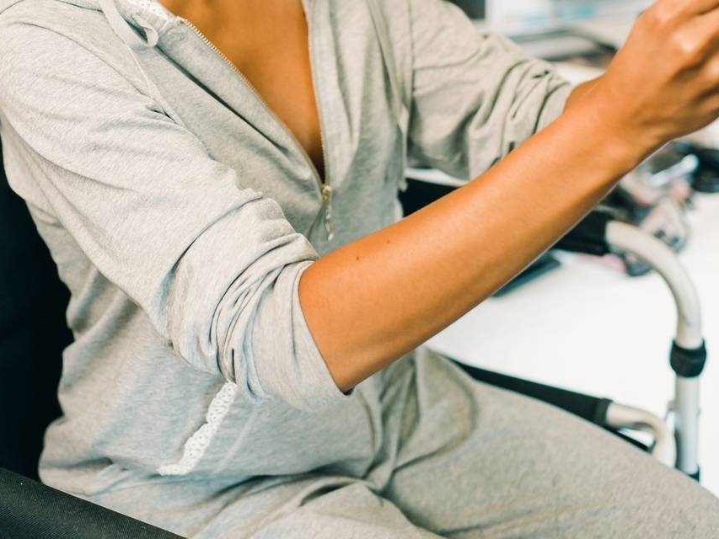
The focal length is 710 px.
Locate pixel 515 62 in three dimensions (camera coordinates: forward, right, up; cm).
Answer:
(80, 17, 23)

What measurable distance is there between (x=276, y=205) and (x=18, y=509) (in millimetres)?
292

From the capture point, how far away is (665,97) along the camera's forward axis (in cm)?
42

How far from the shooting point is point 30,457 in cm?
76

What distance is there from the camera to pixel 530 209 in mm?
450

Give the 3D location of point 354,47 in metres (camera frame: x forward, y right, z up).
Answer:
(0.73, -0.01, 0.23)

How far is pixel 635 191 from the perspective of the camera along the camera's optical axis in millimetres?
1410

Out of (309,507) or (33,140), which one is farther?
(309,507)

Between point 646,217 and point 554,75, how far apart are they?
0.71 m

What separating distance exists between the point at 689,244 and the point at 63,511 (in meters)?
1.33

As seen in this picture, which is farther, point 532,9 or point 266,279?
point 532,9

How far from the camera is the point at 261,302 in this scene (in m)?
0.47

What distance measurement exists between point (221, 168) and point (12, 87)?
0.54ft

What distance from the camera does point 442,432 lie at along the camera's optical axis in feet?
2.60

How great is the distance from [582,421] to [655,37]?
1.60 ft

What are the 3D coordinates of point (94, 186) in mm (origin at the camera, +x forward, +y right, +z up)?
(487, -183, 57)

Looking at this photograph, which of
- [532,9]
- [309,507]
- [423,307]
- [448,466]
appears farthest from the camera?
[532,9]

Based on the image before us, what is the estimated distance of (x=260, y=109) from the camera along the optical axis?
24.5 inches

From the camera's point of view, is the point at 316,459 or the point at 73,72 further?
the point at 316,459

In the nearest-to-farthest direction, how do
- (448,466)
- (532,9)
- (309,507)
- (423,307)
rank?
(423,307) < (309,507) < (448,466) < (532,9)

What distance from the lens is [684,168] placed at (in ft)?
5.30

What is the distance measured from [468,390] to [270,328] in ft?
1.39

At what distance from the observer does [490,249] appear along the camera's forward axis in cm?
45
